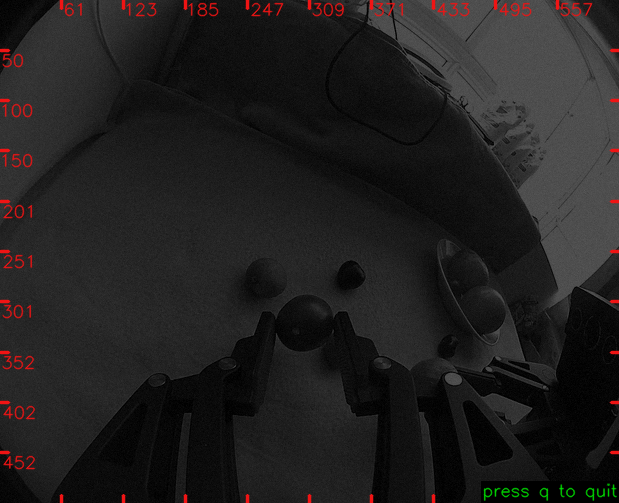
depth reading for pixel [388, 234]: 29.9 centimeters
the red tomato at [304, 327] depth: 11.5 centimeters
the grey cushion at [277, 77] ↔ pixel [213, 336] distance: 28.1 centimeters
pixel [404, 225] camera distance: 33.5 centimeters
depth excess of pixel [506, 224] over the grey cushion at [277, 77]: 15.0 centimeters
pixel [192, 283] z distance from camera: 13.8 centimeters
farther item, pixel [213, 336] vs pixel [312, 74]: pixel [312, 74]
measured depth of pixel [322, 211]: 25.1 centimeters
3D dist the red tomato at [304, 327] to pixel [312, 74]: 26.5 centimeters
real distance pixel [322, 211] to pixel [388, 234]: 10.5 centimeters
